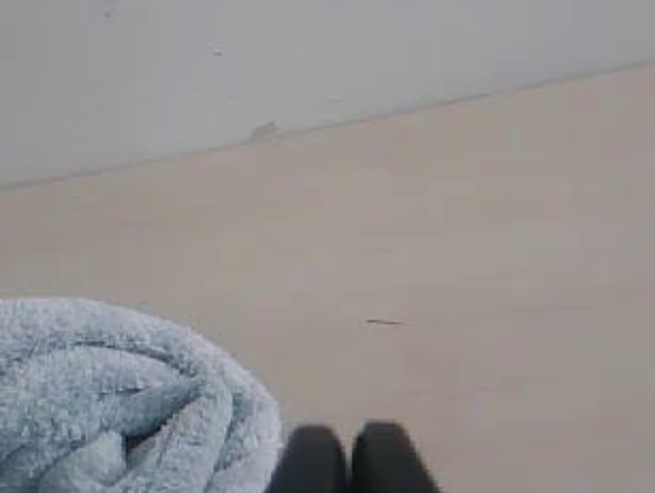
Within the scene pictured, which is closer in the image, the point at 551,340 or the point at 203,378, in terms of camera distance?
the point at 203,378

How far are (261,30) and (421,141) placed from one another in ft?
0.416

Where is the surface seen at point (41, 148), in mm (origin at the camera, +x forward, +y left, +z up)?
(749, 202, 70)

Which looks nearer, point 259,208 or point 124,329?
point 124,329

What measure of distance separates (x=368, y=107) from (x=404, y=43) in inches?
2.05

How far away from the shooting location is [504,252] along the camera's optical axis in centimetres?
51.4

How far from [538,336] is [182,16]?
1.130 ft

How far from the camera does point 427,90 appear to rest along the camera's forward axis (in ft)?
2.230

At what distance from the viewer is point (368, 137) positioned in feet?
2.217

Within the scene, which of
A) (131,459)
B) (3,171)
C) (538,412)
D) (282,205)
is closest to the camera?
(131,459)

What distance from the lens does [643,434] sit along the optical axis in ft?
1.260

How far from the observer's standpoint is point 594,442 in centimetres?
38.7

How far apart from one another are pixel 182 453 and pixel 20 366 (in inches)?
2.26

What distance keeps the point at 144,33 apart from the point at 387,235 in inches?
9.28

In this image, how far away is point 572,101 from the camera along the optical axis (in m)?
0.634

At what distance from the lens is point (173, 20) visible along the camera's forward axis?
0.675 metres

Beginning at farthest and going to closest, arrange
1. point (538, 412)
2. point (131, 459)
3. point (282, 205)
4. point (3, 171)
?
point (3, 171)
point (282, 205)
point (538, 412)
point (131, 459)

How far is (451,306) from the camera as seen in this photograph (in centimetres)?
48.8

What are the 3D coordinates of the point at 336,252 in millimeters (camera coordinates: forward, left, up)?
(563, -5, -3)

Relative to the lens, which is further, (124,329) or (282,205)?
(282,205)

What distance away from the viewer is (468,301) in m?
0.486

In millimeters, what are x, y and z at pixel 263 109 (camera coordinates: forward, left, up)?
(707, 43, 92)

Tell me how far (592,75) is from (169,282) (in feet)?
0.962
